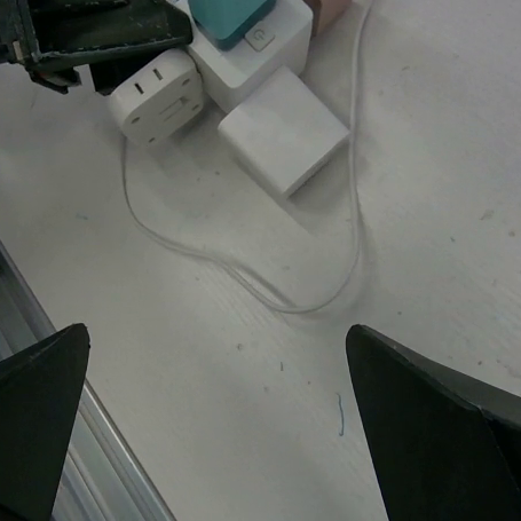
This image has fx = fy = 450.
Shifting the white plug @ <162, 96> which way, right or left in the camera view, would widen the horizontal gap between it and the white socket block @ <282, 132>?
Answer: left
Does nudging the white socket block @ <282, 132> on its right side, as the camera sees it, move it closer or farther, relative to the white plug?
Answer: closer
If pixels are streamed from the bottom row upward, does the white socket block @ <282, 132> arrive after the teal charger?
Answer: no
